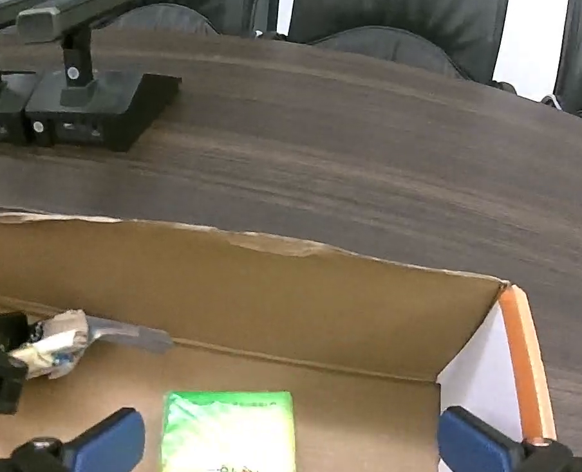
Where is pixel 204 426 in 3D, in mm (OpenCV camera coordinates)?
(-31, 67, 157)

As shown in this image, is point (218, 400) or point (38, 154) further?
point (38, 154)

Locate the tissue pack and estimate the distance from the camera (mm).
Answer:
(226, 463), 147 mm

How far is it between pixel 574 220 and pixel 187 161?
0.316 meters

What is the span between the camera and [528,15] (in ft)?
6.743

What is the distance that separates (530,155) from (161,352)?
1.314 feet

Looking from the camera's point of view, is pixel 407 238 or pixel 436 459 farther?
pixel 407 238

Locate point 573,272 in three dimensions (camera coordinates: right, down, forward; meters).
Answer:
(0.199, 0.020, 0.294)

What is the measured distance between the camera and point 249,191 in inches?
12.90

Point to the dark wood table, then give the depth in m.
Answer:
(485,195), 0.357 m

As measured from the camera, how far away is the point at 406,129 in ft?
1.435

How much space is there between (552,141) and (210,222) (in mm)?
400

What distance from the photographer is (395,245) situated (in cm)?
29.6

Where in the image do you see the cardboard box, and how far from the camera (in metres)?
(291, 299), 0.181 metres

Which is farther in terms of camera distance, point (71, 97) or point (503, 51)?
point (503, 51)

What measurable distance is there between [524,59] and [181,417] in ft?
8.548

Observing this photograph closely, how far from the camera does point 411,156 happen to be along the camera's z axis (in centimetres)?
39.5

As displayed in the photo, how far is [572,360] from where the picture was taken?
231 mm

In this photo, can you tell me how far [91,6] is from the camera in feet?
1.000

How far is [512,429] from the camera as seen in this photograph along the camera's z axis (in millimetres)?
119
